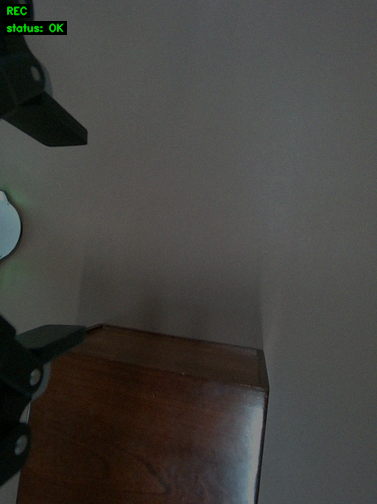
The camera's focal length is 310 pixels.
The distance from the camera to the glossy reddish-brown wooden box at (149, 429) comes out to 42cm.
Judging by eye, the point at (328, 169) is 59cm from the camera.
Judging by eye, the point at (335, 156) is 59cm from the camera.
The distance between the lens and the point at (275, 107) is 62cm.
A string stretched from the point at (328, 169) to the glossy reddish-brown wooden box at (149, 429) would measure 55cm.
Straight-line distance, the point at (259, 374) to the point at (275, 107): 51cm.
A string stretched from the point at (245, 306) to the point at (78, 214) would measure 42cm.
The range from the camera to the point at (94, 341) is 52cm.
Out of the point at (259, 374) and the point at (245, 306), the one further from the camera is the point at (245, 306).
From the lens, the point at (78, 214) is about 69cm away.
